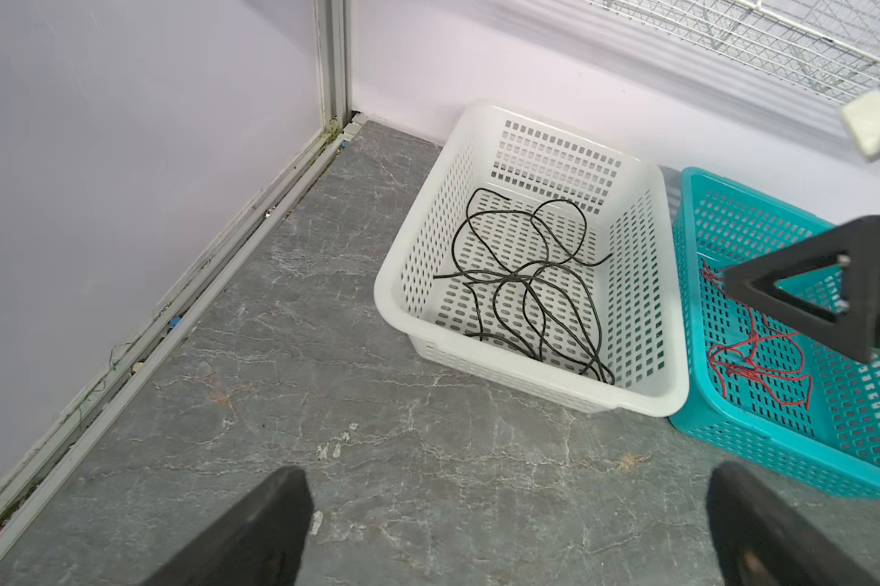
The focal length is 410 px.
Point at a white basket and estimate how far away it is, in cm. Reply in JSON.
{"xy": [408, 279], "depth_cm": 35.8}
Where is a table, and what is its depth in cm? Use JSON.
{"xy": [264, 380], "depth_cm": 35.2}
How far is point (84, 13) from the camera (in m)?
0.27
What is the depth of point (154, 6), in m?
0.31
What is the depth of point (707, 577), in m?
0.34
